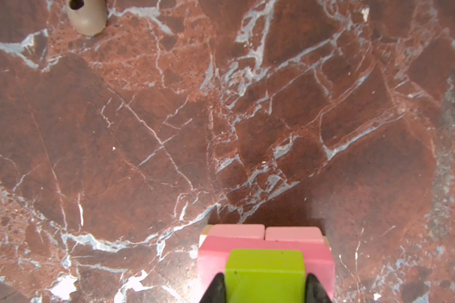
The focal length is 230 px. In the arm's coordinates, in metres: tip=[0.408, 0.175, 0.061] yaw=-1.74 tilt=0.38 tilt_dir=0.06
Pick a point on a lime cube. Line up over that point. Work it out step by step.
Lime cube: pixel (265, 297)
Going straight down, the gripper lands at: (259, 284)
Error right in the picture ≈ 0.003 m
Error up in the picture ≈ 0.001 m
Picture right, in the arm's axes = (cos(yaw), sin(yaw)) = (cos(-1.74), sin(-1.74)) = (-0.168, -0.986)
Picture up, in the arm's axes = (-sin(yaw), cos(yaw)) = (0.986, -0.168)
Move = error right · picture right + error up · picture up = 0.003 · (-0.168, -0.986) + 0.001 · (0.986, -0.168) = (0.000, -0.003) m
Target = tip + move = (0.408, 0.175) + (0.000, -0.003) = (0.408, 0.172) m
Length of the move = √(0.000² + (-0.003)²) = 0.003 m
Lined up to begin with (within 0.02 m)? 0.003 < 0.02, so yes
